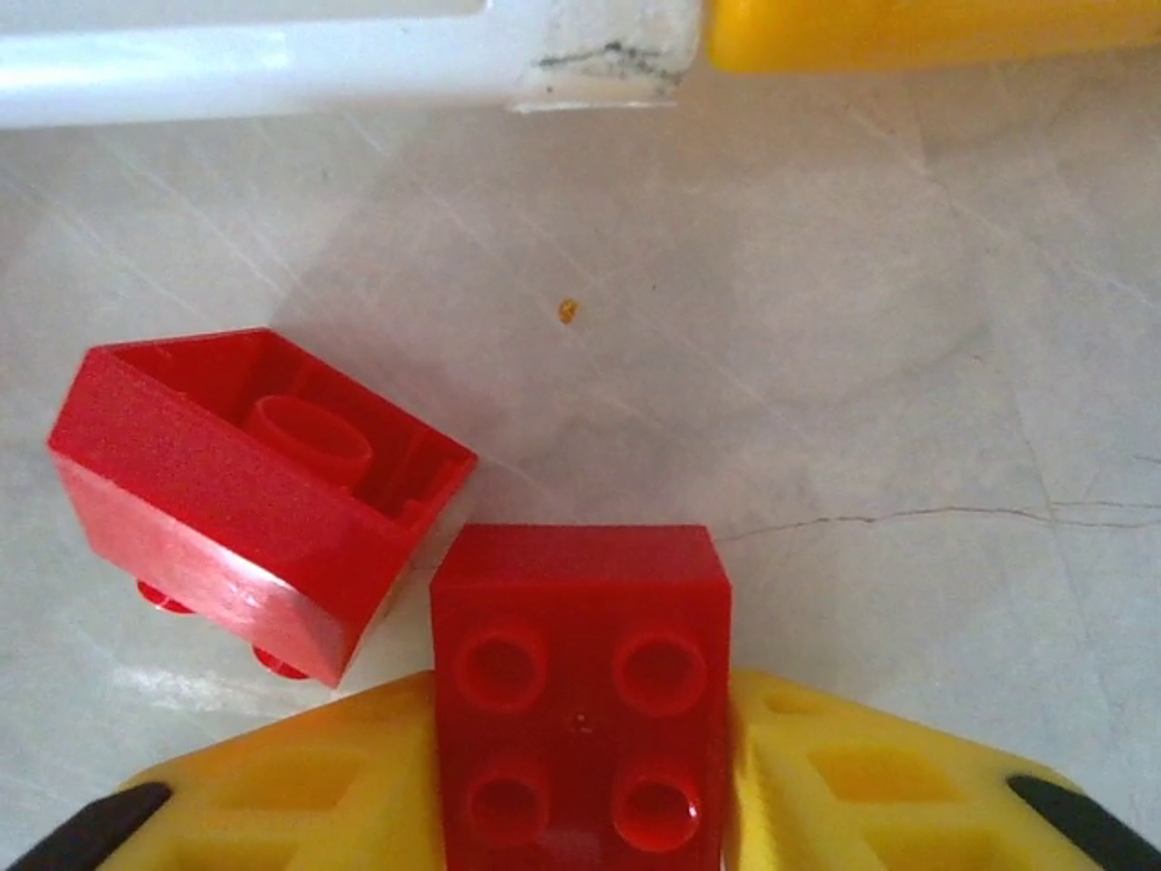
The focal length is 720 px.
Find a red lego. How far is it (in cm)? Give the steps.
Pixel: (267, 494)
Edge pixels: (74, 382), (395, 577)
Size in the image = √((395 − 74)² + (577 − 382)²) = 376 px
Physical size ≈ 3.1 cm
Depth = focal length × physical size / size in the image = 720 × 3.1 / 376 = 5.9 cm
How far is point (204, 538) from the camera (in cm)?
6.1
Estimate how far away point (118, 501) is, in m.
0.063
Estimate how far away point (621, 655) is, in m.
0.072
